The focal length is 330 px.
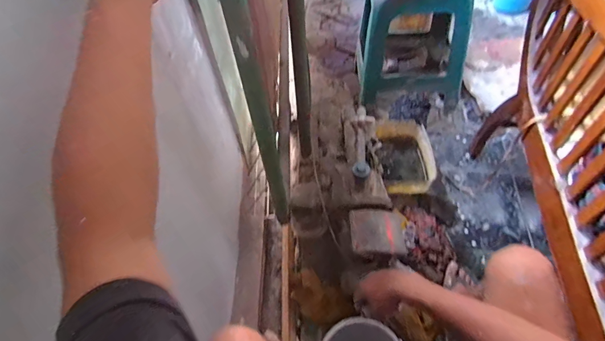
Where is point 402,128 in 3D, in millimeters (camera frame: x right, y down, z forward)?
(389, -163, 1300)

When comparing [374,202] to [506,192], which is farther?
[506,192]

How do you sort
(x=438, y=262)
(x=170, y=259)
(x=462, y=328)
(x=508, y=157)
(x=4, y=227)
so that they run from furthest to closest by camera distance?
(x=508, y=157), (x=438, y=262), (x=170, y=259), (x=462, y=328), (x=4, y=227)

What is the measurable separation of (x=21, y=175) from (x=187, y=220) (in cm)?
34.0

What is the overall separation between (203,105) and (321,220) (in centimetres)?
51.4

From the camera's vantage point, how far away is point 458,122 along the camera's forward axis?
1.38 metres

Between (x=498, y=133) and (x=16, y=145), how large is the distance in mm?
1453

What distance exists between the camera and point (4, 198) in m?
0.31

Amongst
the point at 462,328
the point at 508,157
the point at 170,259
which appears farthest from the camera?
the point at 508,157

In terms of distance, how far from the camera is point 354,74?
5.133ft

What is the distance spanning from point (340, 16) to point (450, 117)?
3.142 ft

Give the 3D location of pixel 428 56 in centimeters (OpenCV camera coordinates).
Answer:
(60.9, -55.2, 161.2)

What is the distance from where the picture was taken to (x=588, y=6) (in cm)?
60.5

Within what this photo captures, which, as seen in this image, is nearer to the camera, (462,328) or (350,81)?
(462,328)

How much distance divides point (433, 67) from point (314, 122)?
0.71m

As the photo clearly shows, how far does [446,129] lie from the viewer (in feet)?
4.42

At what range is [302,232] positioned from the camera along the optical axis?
1074 millimetres

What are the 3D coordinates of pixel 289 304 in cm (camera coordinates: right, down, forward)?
(-4.0, 39.8, 99.4)

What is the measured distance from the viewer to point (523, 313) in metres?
0.46

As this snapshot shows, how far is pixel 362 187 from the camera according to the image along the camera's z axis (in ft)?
3.07

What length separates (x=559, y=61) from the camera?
75.3 centimetres

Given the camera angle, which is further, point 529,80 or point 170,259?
point 529,80

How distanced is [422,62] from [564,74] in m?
0.95
